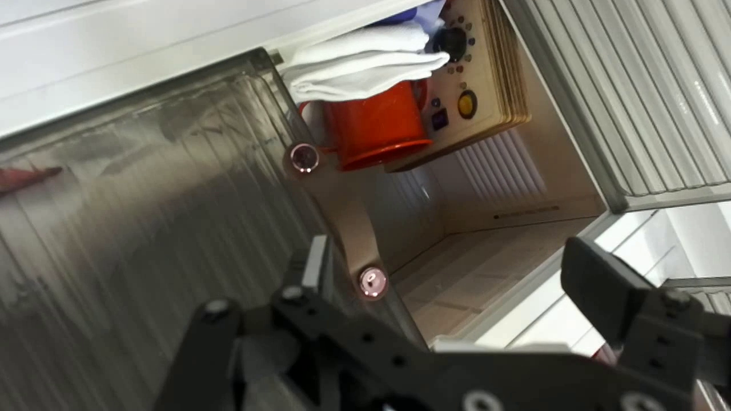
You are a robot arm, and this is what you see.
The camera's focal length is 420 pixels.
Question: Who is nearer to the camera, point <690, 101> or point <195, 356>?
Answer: point <195, 356>

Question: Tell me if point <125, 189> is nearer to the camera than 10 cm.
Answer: nope

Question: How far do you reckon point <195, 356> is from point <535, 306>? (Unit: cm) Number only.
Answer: 23.9

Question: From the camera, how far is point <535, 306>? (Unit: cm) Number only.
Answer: 27.5

